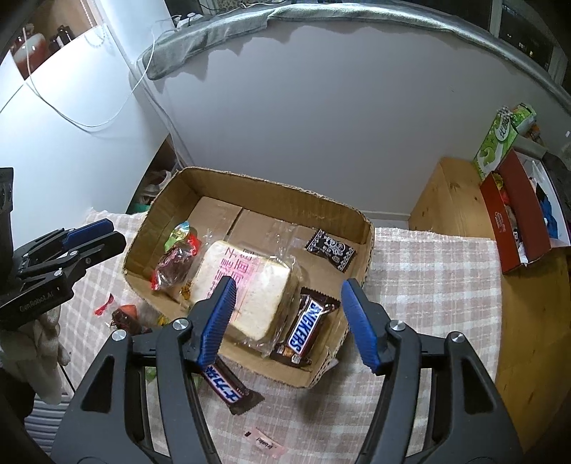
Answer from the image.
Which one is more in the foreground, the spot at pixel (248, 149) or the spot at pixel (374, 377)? spot at pixel (374, 377)
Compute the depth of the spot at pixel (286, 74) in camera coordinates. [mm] 464
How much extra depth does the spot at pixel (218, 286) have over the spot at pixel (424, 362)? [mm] 44
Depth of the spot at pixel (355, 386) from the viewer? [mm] 177
